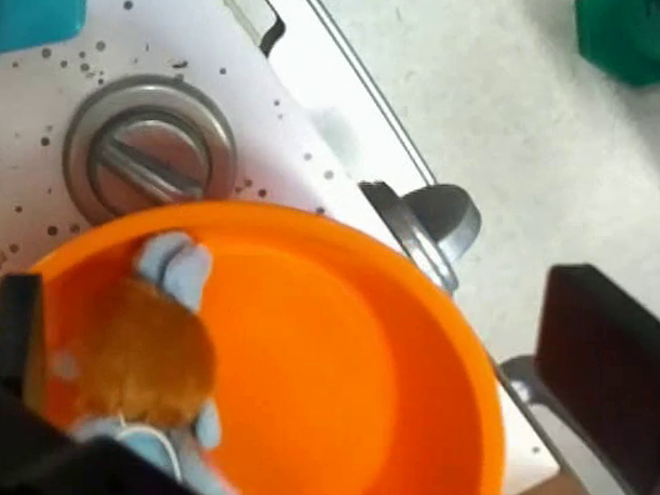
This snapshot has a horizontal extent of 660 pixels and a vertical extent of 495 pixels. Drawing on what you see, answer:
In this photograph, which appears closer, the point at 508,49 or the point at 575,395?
the point at 575,395

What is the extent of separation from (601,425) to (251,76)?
0.160 m

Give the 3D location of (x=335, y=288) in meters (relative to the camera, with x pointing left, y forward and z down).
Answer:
(-0.001, 0.290, 0.012)

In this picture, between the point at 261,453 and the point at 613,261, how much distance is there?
77.9cm

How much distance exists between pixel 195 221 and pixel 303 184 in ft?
0.183

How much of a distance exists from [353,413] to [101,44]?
0.141 metres

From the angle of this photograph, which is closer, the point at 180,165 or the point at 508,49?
the point at 180,165

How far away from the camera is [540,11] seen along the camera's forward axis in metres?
0.898

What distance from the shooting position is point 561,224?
0.989 meters

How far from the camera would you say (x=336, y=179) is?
0.972ft

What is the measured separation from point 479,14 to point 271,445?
26.26 inches

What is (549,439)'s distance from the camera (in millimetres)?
356

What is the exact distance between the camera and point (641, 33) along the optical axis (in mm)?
877

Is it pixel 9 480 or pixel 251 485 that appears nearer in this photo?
pixel 9 480

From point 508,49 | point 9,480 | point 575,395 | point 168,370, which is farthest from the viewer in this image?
point 508,49

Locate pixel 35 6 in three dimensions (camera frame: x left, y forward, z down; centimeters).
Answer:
(6.4, 19.2, -5.3)

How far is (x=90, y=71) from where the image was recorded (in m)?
0.267

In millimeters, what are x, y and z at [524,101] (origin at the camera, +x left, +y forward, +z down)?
(-181, 931, -141)

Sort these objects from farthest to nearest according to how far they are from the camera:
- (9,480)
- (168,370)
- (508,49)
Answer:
(508,49) > (168,370) > (9,480)

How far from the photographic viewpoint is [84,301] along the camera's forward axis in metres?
0.259

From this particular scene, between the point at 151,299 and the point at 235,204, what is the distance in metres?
0.040

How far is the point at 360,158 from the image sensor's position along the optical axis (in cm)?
43.4

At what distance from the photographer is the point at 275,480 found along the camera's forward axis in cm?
30.4
